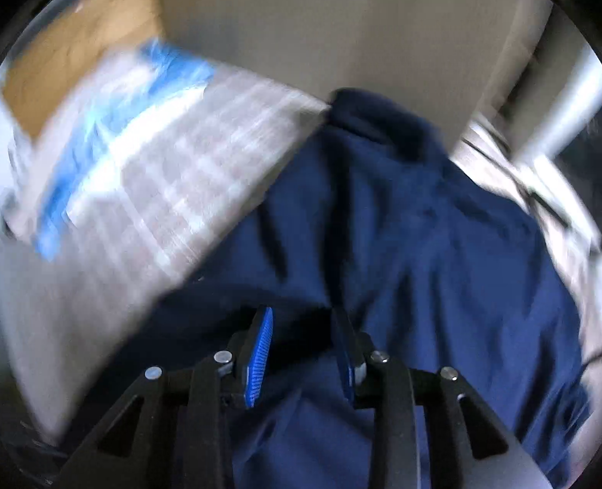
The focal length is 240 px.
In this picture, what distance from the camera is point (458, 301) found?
0.129m

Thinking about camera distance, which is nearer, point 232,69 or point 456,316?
point 456,316

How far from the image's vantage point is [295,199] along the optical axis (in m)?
0.155

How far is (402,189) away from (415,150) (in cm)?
3.9

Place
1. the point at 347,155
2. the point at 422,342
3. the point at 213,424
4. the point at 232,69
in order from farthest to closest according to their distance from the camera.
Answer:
the point at 232,69
the point at 347,155
the point at 422,342
the point at 213,424

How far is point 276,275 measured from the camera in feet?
0.443

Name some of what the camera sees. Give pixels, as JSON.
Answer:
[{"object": "wooden panel", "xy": [300, 37]}]

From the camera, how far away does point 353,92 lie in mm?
161

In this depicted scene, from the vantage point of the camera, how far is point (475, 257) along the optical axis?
0.138 meters

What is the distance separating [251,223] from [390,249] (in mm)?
89

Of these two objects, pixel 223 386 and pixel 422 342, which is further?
pixel 422 342

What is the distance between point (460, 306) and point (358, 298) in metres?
0.073

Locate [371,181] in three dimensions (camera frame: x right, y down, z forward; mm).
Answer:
(47, -42, 150)

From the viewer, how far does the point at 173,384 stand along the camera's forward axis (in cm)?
6.5

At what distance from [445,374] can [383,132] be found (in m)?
0.167

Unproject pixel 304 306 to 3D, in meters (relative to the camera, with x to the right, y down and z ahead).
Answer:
(0.002, 0.034, 0.129)

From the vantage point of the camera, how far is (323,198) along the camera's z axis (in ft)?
0.514

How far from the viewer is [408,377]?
0.064 meters
